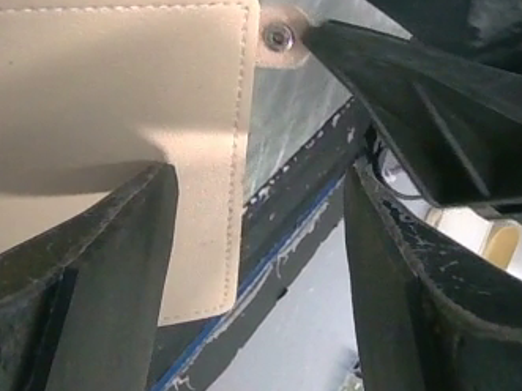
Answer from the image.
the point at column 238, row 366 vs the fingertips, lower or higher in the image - lower
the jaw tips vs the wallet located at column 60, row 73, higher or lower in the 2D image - lower
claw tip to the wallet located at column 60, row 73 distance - 6 centimeters
